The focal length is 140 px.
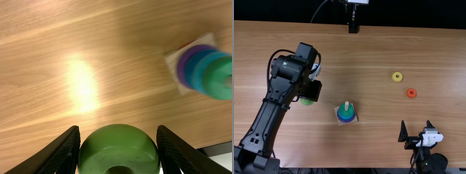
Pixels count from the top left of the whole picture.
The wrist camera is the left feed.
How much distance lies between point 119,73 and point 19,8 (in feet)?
0.626

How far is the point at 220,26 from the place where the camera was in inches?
9.71

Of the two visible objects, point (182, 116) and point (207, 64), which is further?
point (182, 116)

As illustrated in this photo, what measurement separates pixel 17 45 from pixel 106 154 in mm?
257

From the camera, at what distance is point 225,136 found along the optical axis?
33.8 cm

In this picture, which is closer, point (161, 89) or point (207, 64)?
point (207, 64)

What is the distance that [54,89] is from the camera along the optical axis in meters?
0.272

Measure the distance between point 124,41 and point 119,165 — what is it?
209 mm

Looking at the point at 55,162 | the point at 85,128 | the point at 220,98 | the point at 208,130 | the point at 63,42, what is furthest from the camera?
the point at 208,130

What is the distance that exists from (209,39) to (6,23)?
334 millimetres

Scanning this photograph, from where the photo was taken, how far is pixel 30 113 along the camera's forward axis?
0.289 meters

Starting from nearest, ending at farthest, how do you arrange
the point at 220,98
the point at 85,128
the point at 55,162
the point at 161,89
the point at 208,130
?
the point at 55,162 → the point at 220,98 → the point at 161,89 → the point at 85,128 → the point at 208,130

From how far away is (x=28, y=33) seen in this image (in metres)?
0.234

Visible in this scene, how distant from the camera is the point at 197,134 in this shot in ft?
1.087

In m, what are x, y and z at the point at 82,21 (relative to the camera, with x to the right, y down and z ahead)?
(-0.057, -0.107, 0.232)

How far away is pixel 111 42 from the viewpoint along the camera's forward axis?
247 millimetres

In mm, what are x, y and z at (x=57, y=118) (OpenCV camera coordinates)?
(-125, 66, 296)

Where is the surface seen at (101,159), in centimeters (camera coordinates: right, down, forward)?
(-0.9, 4.0, 7.7)

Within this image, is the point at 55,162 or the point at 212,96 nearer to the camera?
the point at 55,162

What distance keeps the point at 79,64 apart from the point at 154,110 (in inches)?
7.03

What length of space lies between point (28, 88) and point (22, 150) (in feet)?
0.522

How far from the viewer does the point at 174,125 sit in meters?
0.318

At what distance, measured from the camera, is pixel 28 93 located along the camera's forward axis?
0.895ft
